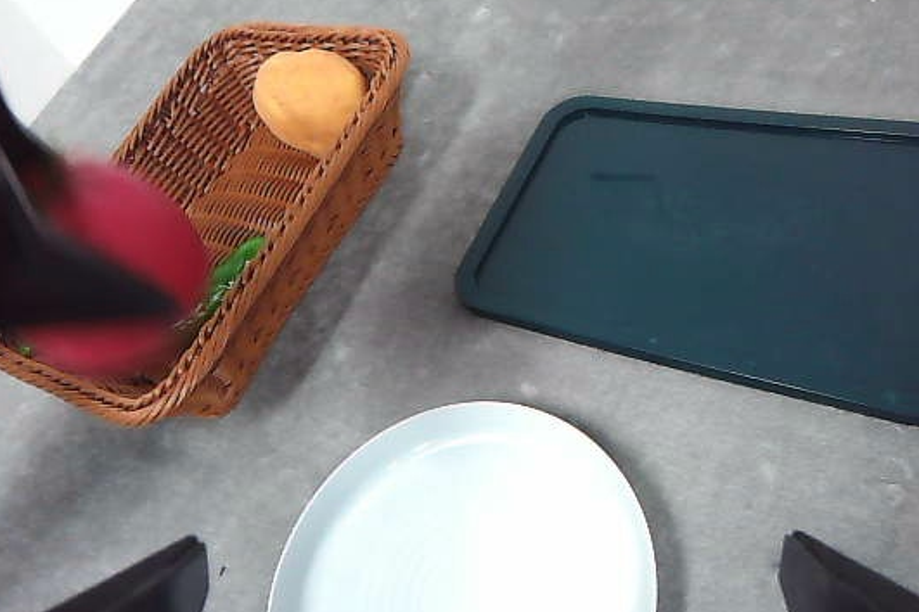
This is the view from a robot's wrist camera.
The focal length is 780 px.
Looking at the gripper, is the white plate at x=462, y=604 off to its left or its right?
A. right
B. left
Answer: B.
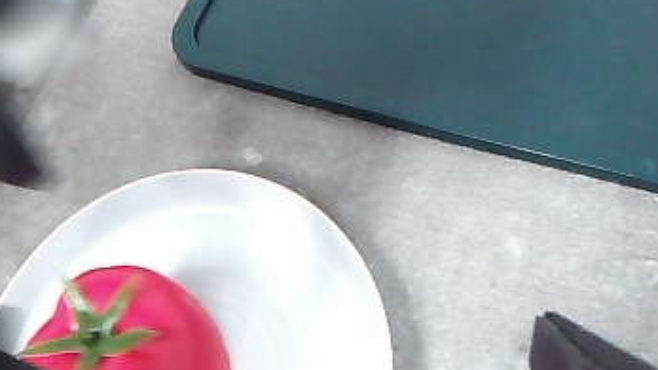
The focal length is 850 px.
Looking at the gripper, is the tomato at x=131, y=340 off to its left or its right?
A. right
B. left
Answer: B.
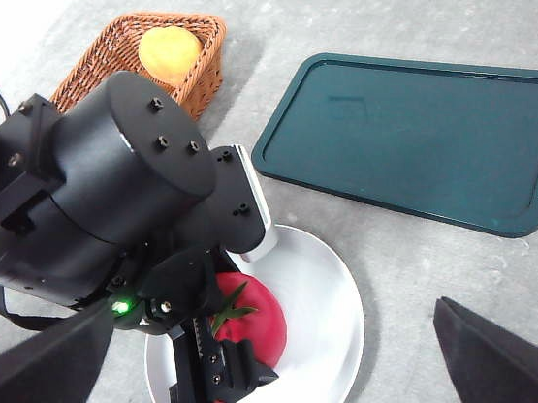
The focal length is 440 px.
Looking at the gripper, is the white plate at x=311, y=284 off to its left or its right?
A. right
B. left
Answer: A.
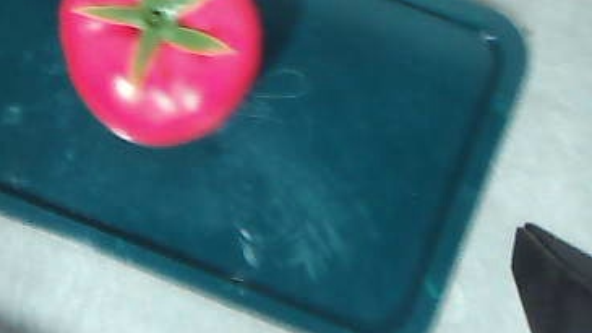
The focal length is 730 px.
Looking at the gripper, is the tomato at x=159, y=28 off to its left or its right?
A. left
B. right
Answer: A.
